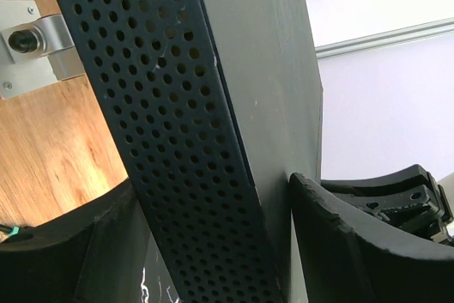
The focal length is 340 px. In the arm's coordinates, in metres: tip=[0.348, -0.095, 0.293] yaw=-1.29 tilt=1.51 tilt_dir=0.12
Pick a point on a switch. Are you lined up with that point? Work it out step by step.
Switch: pixel (192, 143)
Spot straight below the gripper: (223, 181)
Offset right in the image ≈ -0.051 m
Offset up in the image ≈ -0.010 m (as if seen from straight overhead; perspective puts the point's pixel above the landing spot)
Image right, in the arm's axes = (cos(yaw), sin(yaw)) = (cos(-1.29), sin(-1.29)) = (0.277, -0.961)
Image up, in the arm's axes = (-sin(yaw), cos(yaw)) = (0.961, 0.277)
Move = offset right × image right + offset up × image up = -0.051 × (0.277, -0.961) + (-0.010) × (0.961, 0.277) = (-0.024, 0.046) m
Target = tip + move = (0.348, -0.095) + (-0.024, 0.046) = (0.324, -0.049) m
Distance to move = √((-0.024)² + 0.046²) = 0.052 m
Lined up (within 0.02 m)? 0.052 ≥ 0.02, so no
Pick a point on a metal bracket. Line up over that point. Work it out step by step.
Metal bracket: pixel (25, 45)
Spot straight below the gripper: (223, 181)
Offset right in the image ≈ 0.027 m (as if seen from straight overhead; perspective puts the point's pixel left of the landing spot)
Offset up in the image ≈ 0.193 m
Image right, in the arm's axes = (cos(yaw), sin(yaw)) = (cos(-1.29), sin(-1.29)) = (0.277, -0.961)
Image up, in the arm's axes = (-sin(yaw), cos(yaw)) = (0.961, 0.277)
Move = offset right × image right + offset up × image up = 0.027 × (0.277, -0.961) + 0.193 × (0.961, 0.277) = (0.193, 0.028) m
Target = tip + move = (0.348, -0.095) + (0.193, 0.028) = (0.541, -0.067) m
Distance to move = √(0.193² + 0.028²) = 0.195 m
Lined up before the move (within 0.02 m)? 0.195 ≥ 0.02, so no
